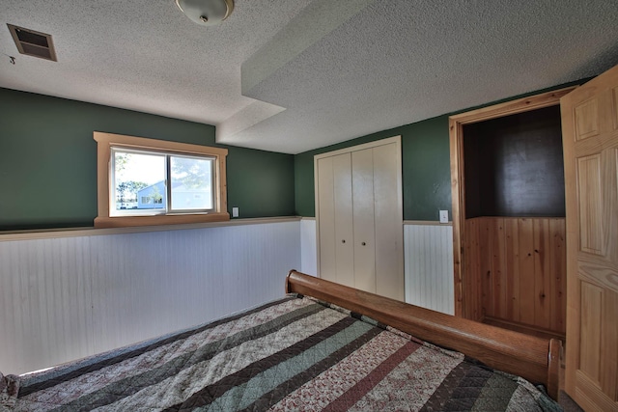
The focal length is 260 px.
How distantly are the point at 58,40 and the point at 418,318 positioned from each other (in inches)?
94.7

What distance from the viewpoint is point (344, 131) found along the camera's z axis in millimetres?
2768

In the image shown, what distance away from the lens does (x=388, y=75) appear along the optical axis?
5.08 ft

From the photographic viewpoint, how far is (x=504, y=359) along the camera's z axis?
1.02 metres

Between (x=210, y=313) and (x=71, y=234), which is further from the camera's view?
(x=210, y=313)

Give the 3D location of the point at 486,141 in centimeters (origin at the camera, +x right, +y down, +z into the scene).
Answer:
(185, -68, 271)

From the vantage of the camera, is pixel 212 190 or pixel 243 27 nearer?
pixel 243 27

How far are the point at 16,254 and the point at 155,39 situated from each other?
1.87 meters

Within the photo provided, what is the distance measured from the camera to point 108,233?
7.39 ft

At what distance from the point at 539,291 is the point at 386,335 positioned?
83.0 inches

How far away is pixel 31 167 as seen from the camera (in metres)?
2.04

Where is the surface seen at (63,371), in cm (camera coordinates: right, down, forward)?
(-100, 68, 106)

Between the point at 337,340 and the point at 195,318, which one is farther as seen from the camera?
the point at 195,318

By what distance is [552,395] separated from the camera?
2.96 feet

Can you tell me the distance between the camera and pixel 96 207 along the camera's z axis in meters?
2.28

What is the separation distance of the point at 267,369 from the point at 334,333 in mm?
413

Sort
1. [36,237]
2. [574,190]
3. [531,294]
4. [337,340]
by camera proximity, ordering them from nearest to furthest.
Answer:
1. [337,340]
2. [574,190]
3. [36,237]
4. [531,294]

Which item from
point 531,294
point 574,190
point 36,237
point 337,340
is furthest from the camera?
point 531,294

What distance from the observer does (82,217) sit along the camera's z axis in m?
2.22

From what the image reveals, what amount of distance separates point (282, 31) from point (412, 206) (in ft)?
6.17

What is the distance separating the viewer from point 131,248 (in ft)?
7.79

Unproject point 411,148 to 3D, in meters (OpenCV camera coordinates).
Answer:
(1.00, -0.57, 2.53)

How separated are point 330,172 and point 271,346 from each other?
243cm
